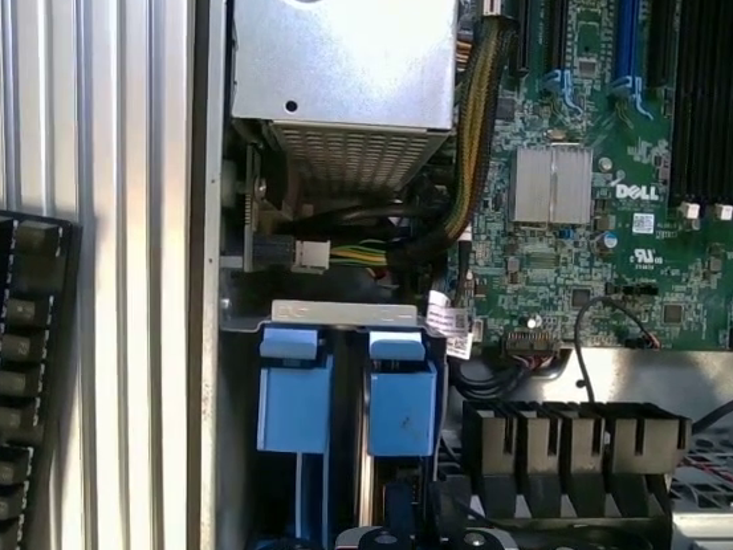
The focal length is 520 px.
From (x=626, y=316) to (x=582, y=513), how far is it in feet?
0.42

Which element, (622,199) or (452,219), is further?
(622,199)

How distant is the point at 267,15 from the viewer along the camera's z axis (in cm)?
14.5

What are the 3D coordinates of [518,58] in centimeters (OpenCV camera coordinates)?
(8.3, -11.8, 28.7)

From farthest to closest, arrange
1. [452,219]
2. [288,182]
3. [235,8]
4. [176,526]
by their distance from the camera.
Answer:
[176,526] → [452,219] → [288,182] → [235,8]

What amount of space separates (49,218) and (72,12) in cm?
12.0

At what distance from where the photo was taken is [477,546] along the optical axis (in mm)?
104

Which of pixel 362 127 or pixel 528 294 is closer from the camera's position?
pixel 362 127

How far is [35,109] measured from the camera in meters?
0.30

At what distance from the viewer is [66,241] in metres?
0.28

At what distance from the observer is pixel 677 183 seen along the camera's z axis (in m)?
0.29

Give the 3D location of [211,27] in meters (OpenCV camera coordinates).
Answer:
(-0.041, -0.066, 0.141)

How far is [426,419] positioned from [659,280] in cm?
21.4

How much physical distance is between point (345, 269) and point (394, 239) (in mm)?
26

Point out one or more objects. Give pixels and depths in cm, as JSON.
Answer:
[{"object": "grey drive cage", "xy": [347, 314], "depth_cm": 15.7}, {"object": "blue carrier", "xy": [403, 402], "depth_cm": 15.9}, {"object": "black ribbed block", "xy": [575, 453], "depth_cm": 22.5}]

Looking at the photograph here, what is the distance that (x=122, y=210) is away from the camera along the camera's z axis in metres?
0.31

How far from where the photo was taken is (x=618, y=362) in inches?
12.37

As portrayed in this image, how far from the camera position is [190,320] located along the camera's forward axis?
144mm
